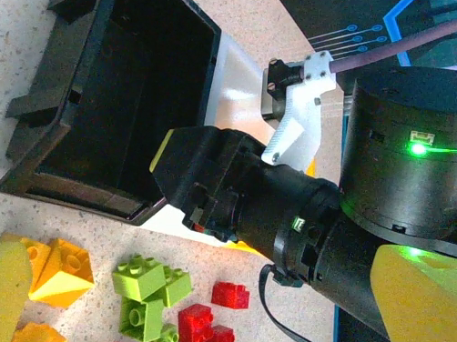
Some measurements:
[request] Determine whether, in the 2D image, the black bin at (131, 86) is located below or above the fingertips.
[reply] above
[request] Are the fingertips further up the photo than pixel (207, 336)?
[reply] yes
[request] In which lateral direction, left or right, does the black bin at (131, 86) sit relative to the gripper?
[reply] left
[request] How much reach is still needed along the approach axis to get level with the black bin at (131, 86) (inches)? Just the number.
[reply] 9.5
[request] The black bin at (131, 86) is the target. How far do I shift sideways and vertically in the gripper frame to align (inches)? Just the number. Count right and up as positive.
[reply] [-2.5, -1.5]
